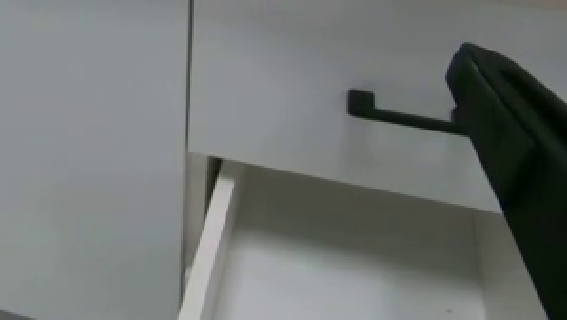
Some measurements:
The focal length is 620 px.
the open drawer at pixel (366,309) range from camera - 71.5 cm
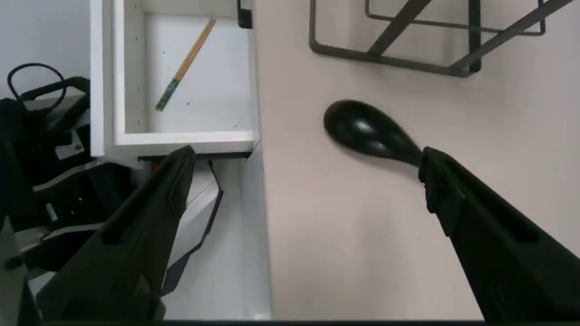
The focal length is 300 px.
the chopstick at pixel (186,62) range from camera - 60.5 cm
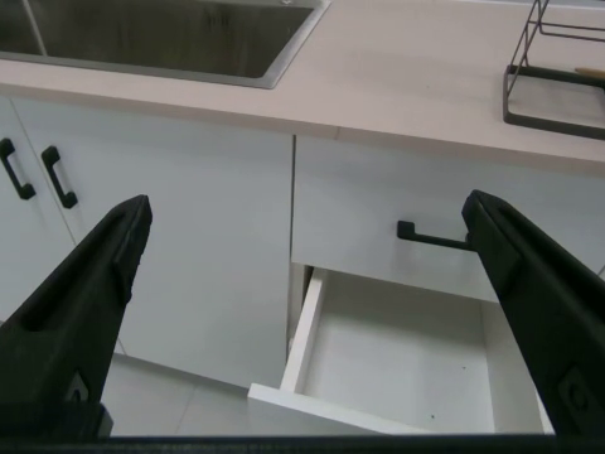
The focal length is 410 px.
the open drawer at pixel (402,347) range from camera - 70.3 cm
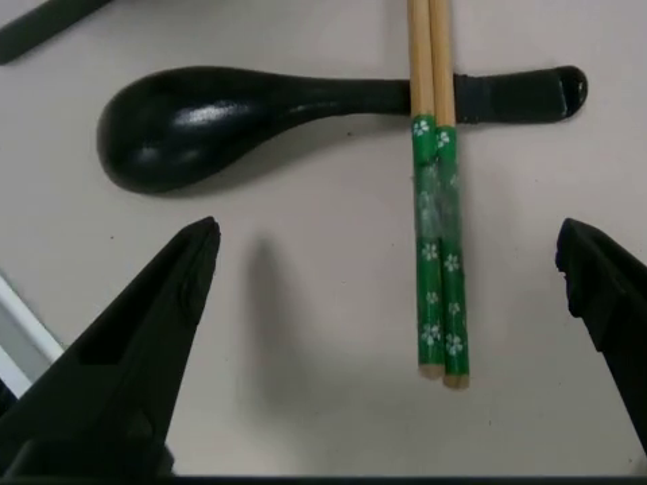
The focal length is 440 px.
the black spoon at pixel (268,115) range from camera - 13.1 cm
